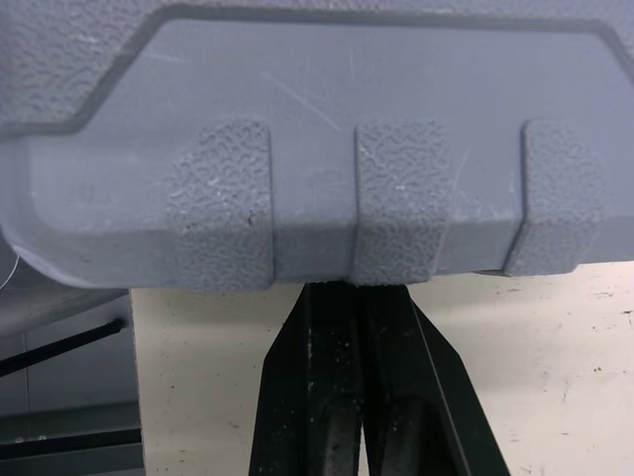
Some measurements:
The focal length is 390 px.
the spot at x=220, y=386 or the spot at x=311, y=362 farther away: the spot at x=220, y=386
which farther the spot at x=594, y=309 or the spot at x=485, y=227: the spot at x=594, y=309
estimated depth of the spot at x=17, y=331: 19.9 centimetres
depth of the spot at x=500, y=206: 5.7 centimetres
